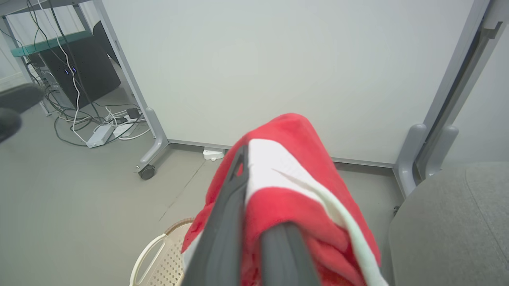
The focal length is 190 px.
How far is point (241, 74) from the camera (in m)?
0.597
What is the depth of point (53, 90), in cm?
139.2
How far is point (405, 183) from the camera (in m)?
0.587
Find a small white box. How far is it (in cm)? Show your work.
Pixel: (103, 132)
Edge pixels: (92, 147), (109, 125)
Apparent span = √((109 - 92)² + (147 - 125)²) = 28 px
Physical span ≈ 16.6 cm
Distance = focal length · physical span / apparent span = 190 · 16.6 / 28 = 112.6 cm
